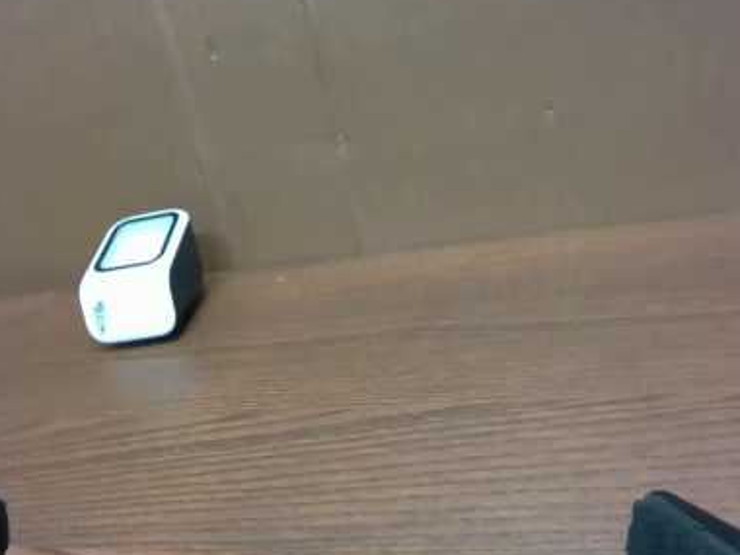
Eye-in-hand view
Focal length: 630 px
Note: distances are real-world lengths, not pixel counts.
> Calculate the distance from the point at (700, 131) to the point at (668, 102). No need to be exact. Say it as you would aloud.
Four centimetres.
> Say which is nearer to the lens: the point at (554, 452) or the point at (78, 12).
The point at (554, 452).
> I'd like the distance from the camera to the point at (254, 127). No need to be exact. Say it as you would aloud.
Sixty-three centimetres.
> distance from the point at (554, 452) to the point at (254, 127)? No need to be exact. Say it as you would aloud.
Forty-three centimetres.
